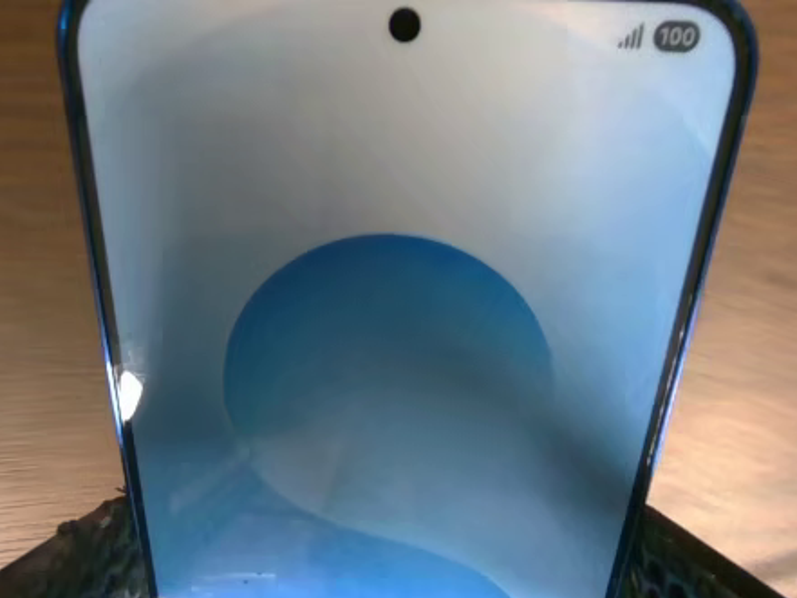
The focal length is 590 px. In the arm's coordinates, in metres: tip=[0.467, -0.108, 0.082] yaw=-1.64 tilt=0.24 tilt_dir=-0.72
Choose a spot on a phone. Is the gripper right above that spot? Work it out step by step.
Phone: pixel (403, 186)
Where the gripper would land: (389, 533)
Gap right in the image ≈ -0.001 m
Gap up in the image ≈ 0.055 m
Image right, in the arm's axes = (cos(yaw), sin(yaw)) = (cos(-1.64), sin(-1.64)) = (-0.069, -0.998)
Image up, in the arm's axes = (-sin(yaw), cos(yaw)) = (0.998, -0.069)
Move = gap right · image right + gap up · image up = -0.001 · (-0.069, -0.998) + 0.055 · (0.998, -0.069) = (0.055, -0.003) m
Target = tip + move = (0.467, -0.108) + (0.055, -0.003) = (0.522, -0.111) m
Distance to move = √(0.055² + (-0.003)²) = 0.055 m
Lined up (within 0.02 m)? 0.055 ≥ 0.02, so no
